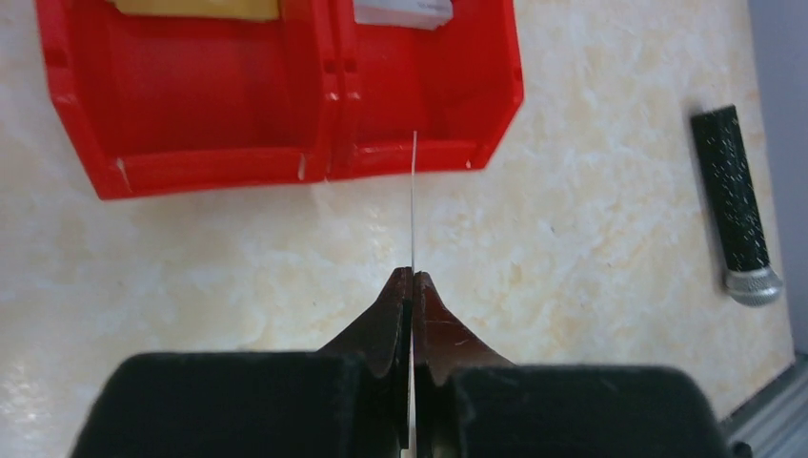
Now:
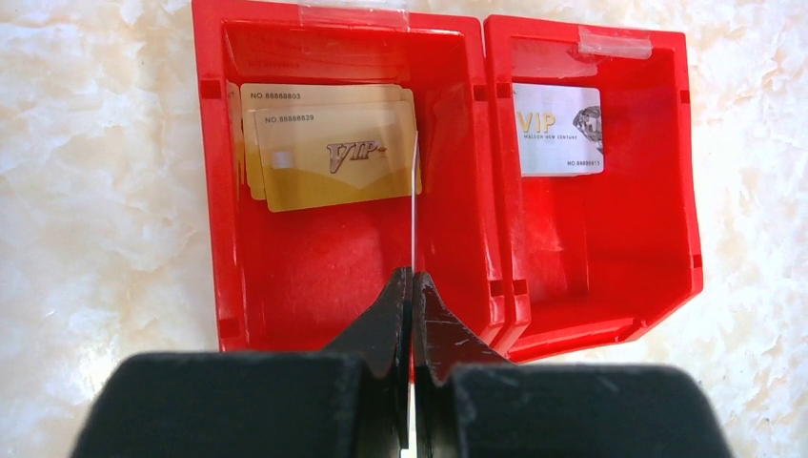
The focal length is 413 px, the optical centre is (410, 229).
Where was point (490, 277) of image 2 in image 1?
[323, 57]
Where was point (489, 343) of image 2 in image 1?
[330, 126]
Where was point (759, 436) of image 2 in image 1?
[602, 277]
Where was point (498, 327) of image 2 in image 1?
[333, 106]
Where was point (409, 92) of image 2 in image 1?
out of view
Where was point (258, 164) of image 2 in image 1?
out of view
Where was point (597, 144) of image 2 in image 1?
out of view
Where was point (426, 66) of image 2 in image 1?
out of view
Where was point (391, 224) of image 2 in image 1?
[254, 52]
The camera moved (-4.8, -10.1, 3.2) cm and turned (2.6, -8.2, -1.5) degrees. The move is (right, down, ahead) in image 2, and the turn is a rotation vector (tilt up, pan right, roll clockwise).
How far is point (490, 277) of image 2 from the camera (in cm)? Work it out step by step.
In image 1: (323, 57)
Lens distortion: small
Corrected for the turn = (323, 57) rotated by (-2.6, 8.2, 1.5) degrees = (388, 80)
Shift in y = 80 − 277 = -197 px
Pixels from centre = 80 − 229 = -149 px
Depth = (focal length × move down − pixels from centre × move ahead) / shift = (413 × (-10.1) − (-149) × 3.2) / (-197) = (-4171.3 − (-476.8)) / (-197) = -3694.5 / (-197) = 18.8 cm
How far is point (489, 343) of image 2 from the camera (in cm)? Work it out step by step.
In image 1: (330, 126)
Lens distortion: small
Corrected for the turn = (330, 126) rotated by (-2.6, 8.2, 1.5) degrees = (393, 146)
Shift in y = 146 − 343 = -197 px
Pixels from centre = 146 − 229 = -83 px
Depth = (focal length × move down − pixels from centre × move ahead) / shift = (413 × (-10.1) − (-83) × 3.2) / (-197) = (-4171.3 − (-265.6)) / (-197) = -3905.7 / (-197) = 19.8 cm
